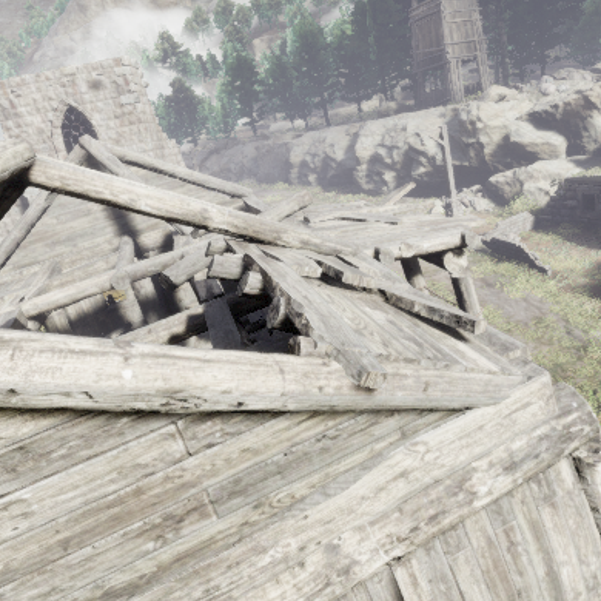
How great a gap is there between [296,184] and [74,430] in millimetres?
39827

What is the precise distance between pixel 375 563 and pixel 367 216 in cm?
798

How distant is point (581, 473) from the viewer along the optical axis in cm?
457

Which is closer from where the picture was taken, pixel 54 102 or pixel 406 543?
pixel 406 543

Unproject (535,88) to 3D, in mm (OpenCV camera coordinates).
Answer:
(13388, -12083, 26127)

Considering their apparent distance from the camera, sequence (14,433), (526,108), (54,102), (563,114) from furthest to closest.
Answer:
1. (526,108)
2. (563,114)
3. (54,102)
4. (14,433)

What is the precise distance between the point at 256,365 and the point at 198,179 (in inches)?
544

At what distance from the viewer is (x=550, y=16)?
127 ft

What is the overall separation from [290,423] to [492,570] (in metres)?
2.46

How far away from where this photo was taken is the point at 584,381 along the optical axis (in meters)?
11.9

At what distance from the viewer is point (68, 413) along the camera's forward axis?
306 cm

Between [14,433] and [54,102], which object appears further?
[54,102]

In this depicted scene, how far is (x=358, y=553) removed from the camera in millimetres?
3913

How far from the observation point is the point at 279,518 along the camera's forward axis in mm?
3841

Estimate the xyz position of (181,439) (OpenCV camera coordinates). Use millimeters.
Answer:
(-764, 885, 3380)

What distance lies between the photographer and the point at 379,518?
399cm

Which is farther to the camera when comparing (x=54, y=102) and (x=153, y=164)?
(x=54, y=102)

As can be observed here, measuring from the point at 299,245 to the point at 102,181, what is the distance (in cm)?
306

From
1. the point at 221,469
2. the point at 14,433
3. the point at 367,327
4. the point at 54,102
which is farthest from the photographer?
the point at 54,102

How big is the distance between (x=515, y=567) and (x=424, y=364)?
2.14 m

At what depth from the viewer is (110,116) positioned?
856 inches

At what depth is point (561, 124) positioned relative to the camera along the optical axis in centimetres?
2348

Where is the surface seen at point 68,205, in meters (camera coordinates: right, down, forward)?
(-7.09, -2.99, 15.45)
